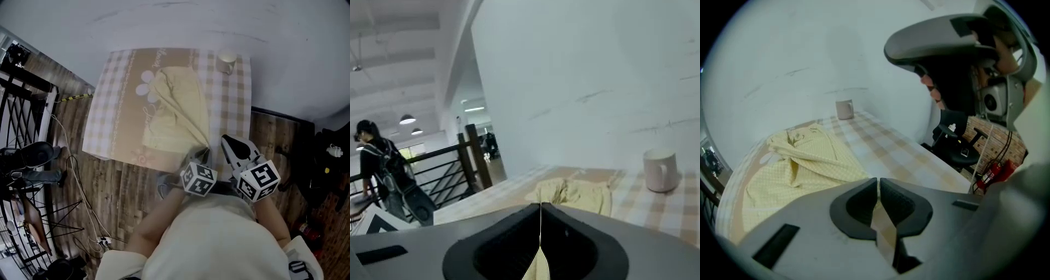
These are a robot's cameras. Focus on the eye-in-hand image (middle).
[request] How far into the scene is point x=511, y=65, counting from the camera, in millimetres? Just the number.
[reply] 873
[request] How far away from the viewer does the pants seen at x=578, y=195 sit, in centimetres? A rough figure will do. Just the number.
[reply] 42
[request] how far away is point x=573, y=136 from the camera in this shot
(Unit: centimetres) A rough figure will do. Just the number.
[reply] 63
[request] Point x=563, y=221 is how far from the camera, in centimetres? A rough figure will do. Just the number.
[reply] 8
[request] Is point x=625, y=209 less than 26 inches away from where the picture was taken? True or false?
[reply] True
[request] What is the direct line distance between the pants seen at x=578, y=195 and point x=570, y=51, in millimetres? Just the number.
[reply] 518
